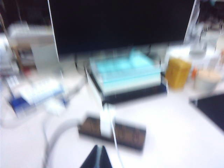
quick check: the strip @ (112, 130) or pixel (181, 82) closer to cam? The strip @ (112, 130).
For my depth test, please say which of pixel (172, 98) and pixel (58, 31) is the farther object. Pixel (172, 98).
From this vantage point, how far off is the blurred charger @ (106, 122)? 42.1 cm.
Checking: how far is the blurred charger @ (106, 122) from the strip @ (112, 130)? 4.3 cm.
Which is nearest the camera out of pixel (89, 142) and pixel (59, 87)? Pixel (89, 142).
